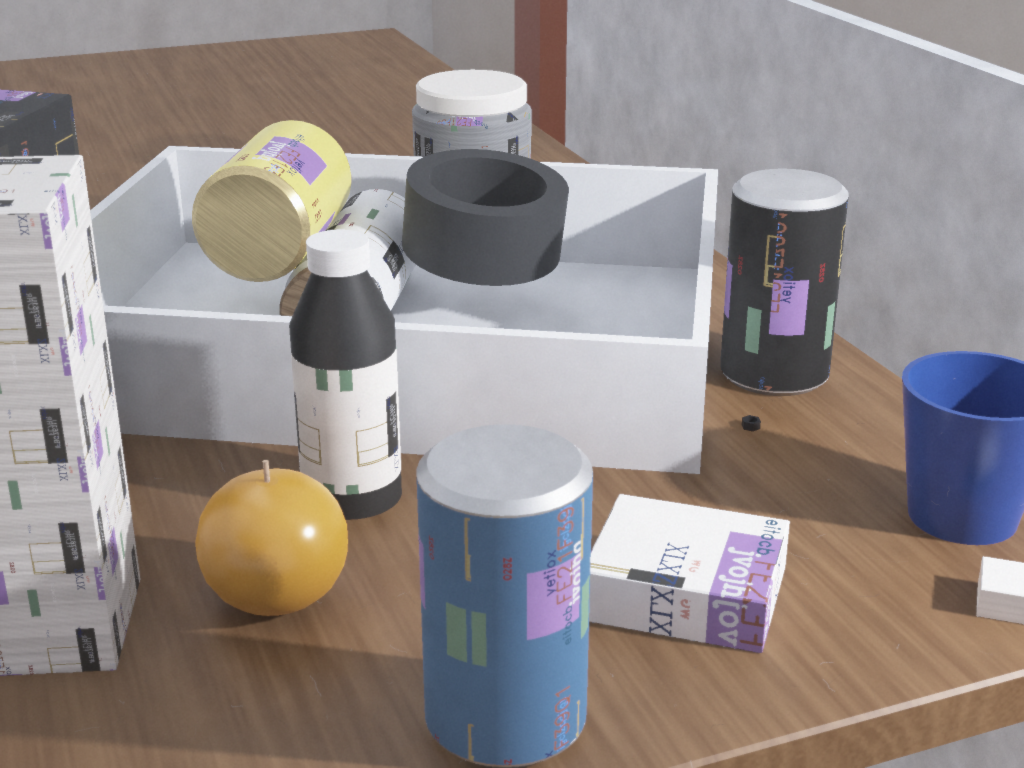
Between the nut at (751, 423) and the surface at (349, 379), what's the distance? Tell me briefly. Answer: About 245 mm, straight-line.
Is the can at (271, 200) farther from the camera than the box at (688, 572), or is it the other way around? Answer in a sentence. Answer: I'd go with the can.
Estimate depth: the surface at (354, 202). Answer in a sentence. Answer: The depth is 975 mm.
Is the surface at (721, 298) more remote from the camera than the surface at (105, 662)? (yes/no) Answer: Yes
When you look at this picture and think about how far things are from the camera, which would you say is nearer, the nut at (751, 423) or the surface at (85, 380)? Answer in a sentence. Answer: The surface at (85, 380) is closer.
